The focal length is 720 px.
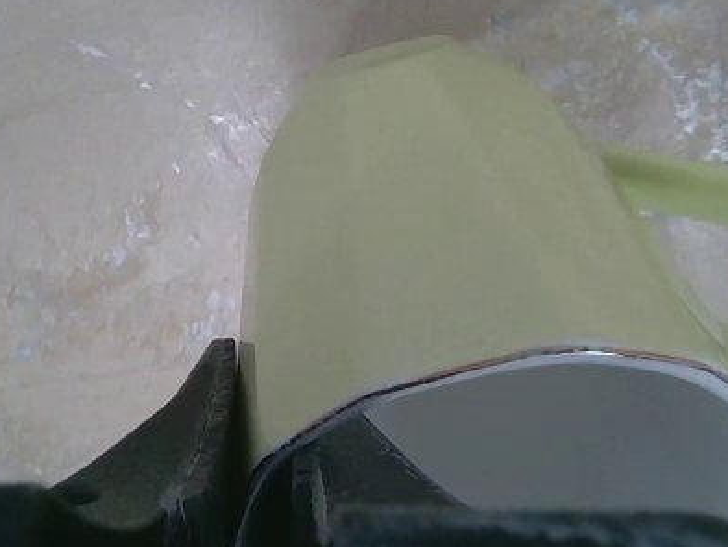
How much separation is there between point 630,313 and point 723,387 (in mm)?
16

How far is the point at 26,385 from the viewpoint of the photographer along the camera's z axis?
266 mm

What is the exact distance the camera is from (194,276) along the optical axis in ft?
0.810

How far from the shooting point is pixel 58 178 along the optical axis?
23.1 cm

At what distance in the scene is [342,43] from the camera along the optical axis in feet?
0.703

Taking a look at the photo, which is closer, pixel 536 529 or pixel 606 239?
pixel 536 529

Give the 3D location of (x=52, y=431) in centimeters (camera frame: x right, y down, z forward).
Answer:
(-12.2, 6.2, 27.5)

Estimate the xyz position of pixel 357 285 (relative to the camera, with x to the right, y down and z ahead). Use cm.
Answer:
(-0.1, 0.2, 10.6)

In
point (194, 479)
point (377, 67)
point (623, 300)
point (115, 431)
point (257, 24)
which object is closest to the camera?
point (194, 479)

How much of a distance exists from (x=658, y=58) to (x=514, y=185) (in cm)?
13.1

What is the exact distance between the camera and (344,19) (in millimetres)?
211

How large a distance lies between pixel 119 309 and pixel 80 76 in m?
0.083

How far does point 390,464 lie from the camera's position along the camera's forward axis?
8.5 cm

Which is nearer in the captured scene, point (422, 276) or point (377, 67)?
point (422, 276)

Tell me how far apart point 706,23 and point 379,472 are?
0.622ft

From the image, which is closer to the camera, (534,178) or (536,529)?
(536,529)

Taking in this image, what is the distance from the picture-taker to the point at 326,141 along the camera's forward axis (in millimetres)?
137

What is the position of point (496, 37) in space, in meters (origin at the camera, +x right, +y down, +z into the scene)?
(0.039, -0.070, 0.214)

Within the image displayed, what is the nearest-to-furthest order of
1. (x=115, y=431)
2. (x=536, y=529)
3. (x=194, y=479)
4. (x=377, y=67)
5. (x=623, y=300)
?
(x=536, y=529), (x=194, y=479), (x=623, y=300), (x=377, y=67), (x=115, y=431)

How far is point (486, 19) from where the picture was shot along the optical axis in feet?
0.695

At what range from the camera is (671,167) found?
0.470ft

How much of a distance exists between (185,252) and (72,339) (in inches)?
2.24

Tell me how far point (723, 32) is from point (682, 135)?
32mm
